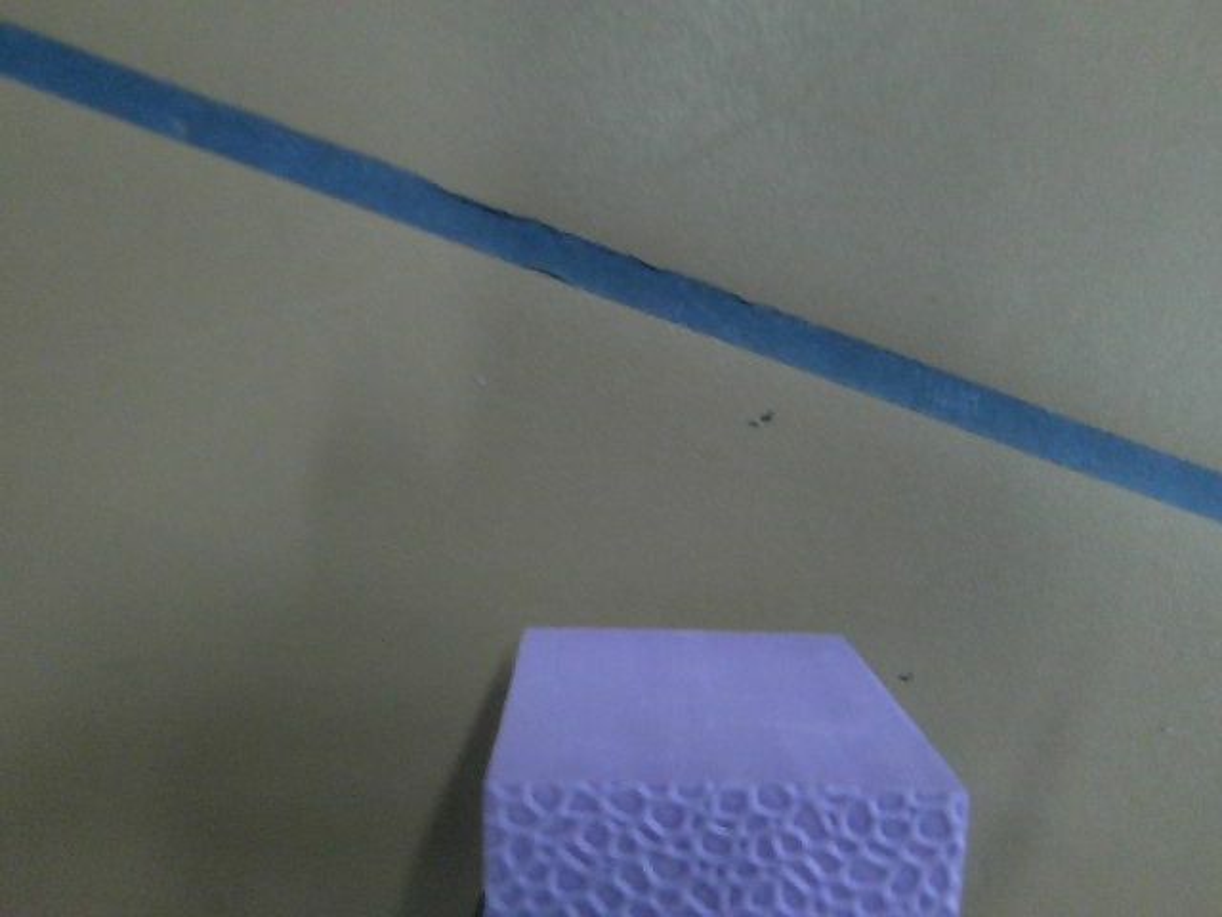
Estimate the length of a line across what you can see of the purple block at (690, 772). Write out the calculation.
Physical size: about 6.5 cm
Edges: (487, 772), (951, 772)
Apparent size = 951 - 487 = 464 px
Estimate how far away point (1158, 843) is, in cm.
19.6
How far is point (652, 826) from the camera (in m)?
0.110
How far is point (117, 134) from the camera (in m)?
0.169
